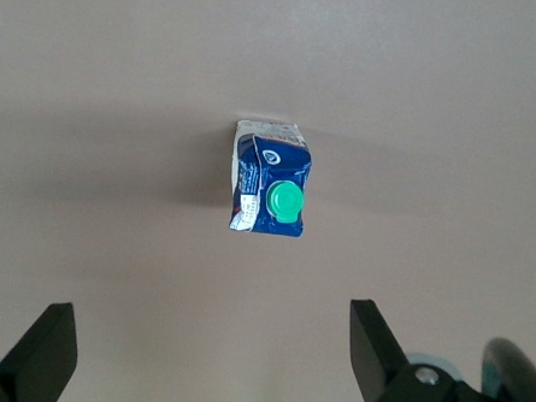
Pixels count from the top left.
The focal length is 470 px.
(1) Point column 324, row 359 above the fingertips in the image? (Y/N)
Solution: N.
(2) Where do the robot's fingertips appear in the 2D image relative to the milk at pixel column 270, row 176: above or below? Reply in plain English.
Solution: In the 2D image, the robot's fingertips are below the milk at pixel column 270, row 176.
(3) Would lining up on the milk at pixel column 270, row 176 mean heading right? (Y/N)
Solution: Y
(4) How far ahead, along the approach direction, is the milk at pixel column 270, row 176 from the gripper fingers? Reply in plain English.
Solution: The axial distance from the jaws to the milk at pixel column 270, row 176 is 9.5 in.
